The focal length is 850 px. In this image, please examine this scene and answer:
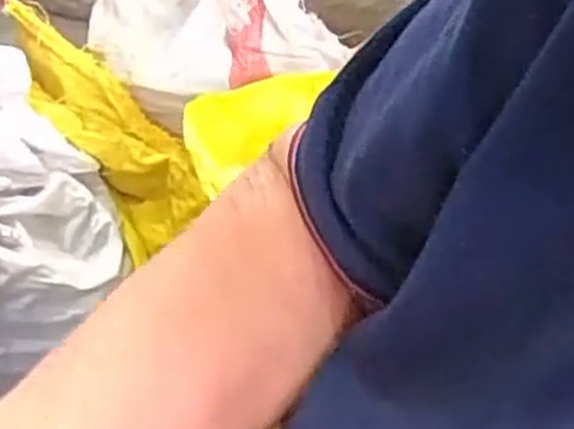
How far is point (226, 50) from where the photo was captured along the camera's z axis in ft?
2.999

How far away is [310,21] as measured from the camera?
0.998m

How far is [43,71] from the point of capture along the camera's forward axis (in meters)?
0.912

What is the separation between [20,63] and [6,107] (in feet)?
0.135

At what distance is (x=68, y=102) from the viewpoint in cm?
90.0

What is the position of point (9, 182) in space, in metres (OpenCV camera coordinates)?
(-0.261, -0.030, 0.790)

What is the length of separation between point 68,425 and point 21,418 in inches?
0.73

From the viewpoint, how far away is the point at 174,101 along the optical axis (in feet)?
2.984

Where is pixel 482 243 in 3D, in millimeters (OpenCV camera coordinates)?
(55, 7, 248)

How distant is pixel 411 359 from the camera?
0.901ft

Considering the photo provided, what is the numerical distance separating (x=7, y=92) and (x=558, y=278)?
0.597m

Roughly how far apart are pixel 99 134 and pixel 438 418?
2.250 ft

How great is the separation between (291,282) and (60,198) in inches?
20.20

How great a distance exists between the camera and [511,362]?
23.4 cm

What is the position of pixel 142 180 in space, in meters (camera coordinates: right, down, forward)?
(-0.153, -0.037, 0.902)

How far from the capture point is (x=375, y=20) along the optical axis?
5.578ft

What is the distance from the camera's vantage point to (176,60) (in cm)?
91.0

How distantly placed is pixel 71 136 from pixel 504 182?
2.284 ft
